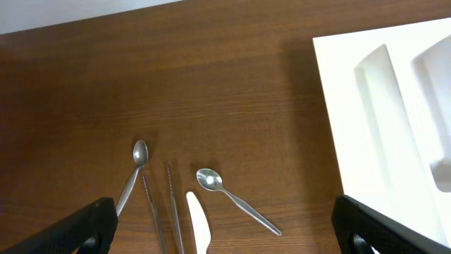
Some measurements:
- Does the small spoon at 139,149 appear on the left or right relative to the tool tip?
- Left.
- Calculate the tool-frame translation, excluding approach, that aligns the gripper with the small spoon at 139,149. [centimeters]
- 13.5 cm left / 11.4 cm down.
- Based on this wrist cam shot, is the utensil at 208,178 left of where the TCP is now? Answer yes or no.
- Yes.
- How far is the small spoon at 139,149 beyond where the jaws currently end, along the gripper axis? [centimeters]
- Approximately 23.4 cm.
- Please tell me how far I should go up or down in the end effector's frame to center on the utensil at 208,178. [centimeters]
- 14.0 cm down.
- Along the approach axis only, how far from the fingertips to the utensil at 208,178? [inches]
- Approximately 7.7 in.
